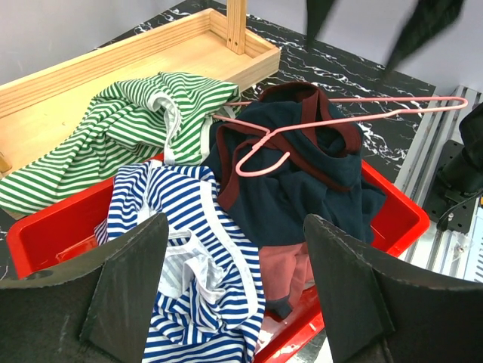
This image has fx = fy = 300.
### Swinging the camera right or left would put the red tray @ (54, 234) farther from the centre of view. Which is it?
right

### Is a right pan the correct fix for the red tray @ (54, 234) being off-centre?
no

